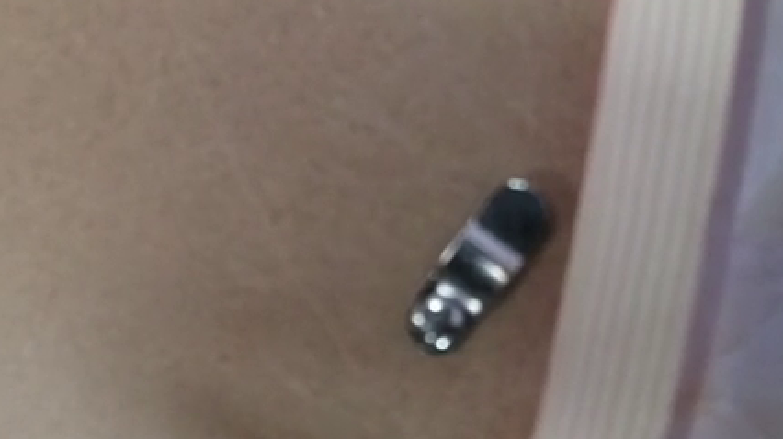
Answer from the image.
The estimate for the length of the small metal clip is 0.022 m.
